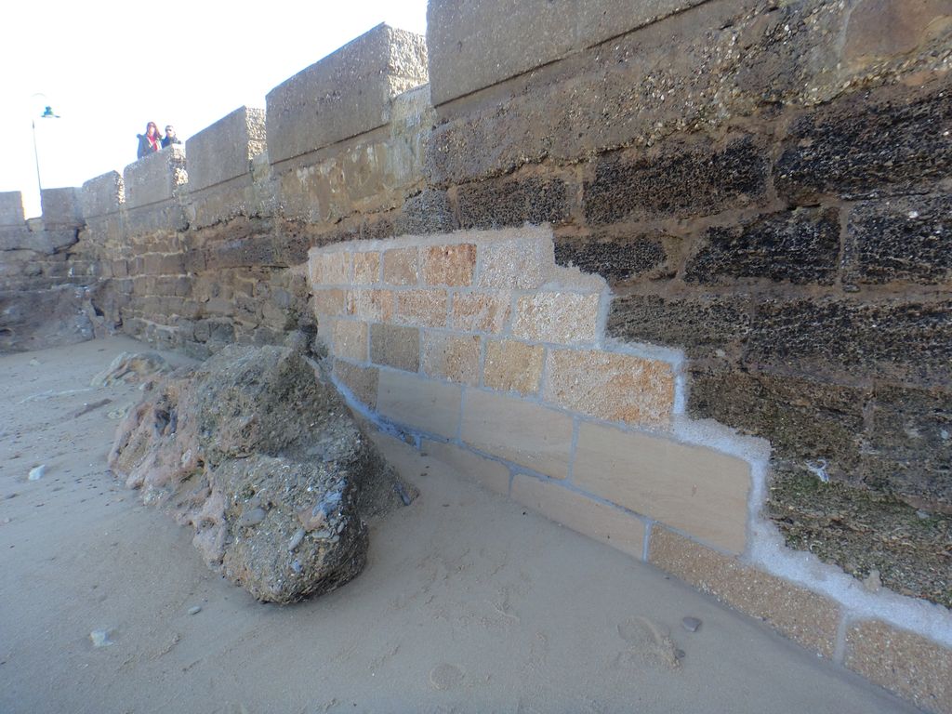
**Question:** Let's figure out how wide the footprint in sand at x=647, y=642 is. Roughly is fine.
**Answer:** 0.1 meters

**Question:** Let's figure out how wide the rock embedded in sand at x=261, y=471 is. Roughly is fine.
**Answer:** 0.8 meters

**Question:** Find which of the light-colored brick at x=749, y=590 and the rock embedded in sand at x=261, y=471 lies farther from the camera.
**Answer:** the rock embedded in sand

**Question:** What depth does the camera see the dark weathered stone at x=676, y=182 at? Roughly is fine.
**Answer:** 1.7 meters

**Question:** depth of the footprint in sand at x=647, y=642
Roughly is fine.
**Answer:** 1.6 meters

